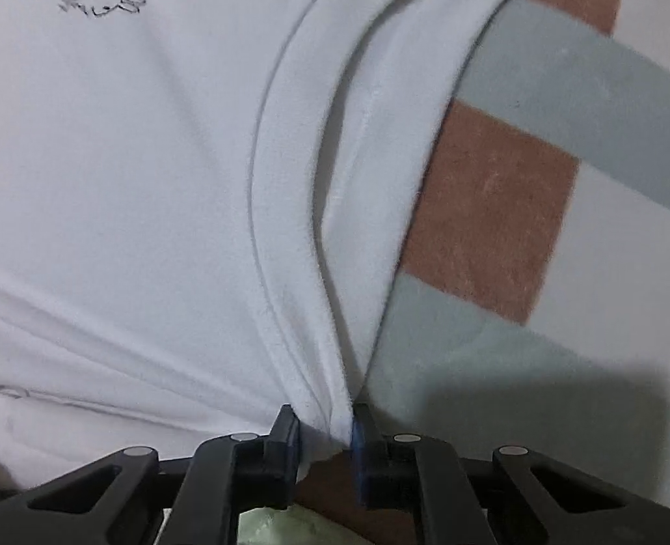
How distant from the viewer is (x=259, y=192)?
144 mm

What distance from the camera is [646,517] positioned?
0.057 meters

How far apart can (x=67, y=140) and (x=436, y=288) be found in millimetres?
150

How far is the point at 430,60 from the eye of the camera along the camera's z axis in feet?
0.511

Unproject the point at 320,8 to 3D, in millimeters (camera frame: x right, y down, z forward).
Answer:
(-4, -87, 144)

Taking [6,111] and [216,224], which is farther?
[6,111]

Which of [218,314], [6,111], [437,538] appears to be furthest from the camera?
[6,111]

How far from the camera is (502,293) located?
148 mm

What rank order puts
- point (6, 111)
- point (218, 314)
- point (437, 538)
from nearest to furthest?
1. point (437, 538)
2. point (218, 314)
3. point (6, 111)

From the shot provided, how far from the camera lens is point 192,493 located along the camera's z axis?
73 millimetres

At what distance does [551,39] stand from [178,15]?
0.473 ft

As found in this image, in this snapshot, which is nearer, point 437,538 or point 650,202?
point 437,538

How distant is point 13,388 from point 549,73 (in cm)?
22.7

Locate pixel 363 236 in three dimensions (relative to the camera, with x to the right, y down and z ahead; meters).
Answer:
(0.009, -0.011, 0.153)

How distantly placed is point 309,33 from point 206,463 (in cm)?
13.1

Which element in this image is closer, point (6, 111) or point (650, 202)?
point (650, 202)

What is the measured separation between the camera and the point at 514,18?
0.160 metres

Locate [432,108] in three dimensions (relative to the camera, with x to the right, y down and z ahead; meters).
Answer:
(0.032, -0.055, 0.154)

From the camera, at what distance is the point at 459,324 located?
0.489 feet

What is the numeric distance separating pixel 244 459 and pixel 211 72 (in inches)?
5.13

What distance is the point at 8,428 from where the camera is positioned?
14.6 cm

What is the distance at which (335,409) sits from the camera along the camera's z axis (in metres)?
0.134
